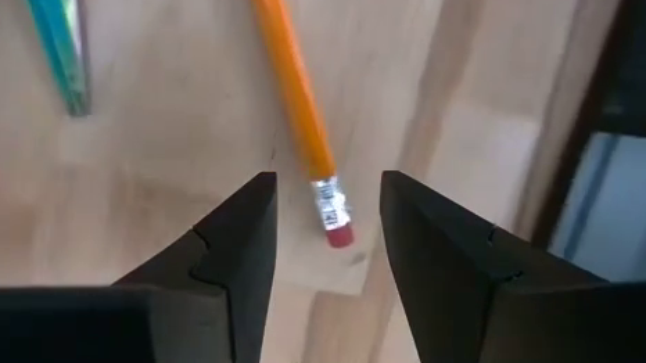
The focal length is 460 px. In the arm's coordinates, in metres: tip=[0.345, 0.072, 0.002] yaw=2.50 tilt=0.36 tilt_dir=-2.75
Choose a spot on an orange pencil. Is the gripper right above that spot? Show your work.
Orange pencil: pixel (295, 81)
Spot straight below the gripper: (329, 189)
Error right in the picture ≈ -0.010 m
Error up in the picture ≈ 0.028 m
Picture right, in the arm's axes = (cos(yaw), sin(yaw)) = (cos(2.50), sin(2.50)) = (-0.801, 0.598)
Picture up, in the arm's axes = (-sin(yaw), cos(yaw)) = (-0.598, -0.801)
Move = error right × picture right + error up × picture up = -0.010 × (-0.801, 0.598) + 0.028 × (-0.598, -0.801) = (-0.009, -0.028) m
New position = tip + move = (0.345, 0.072) + (-0.009, -0.028) = (0.336, 0.044) m
Length of the move = √((-0.009)² + (-0.028)²) = 0.029 m
Lined up (within 0.02 m)? 0.029 ≥ 0.02, so no
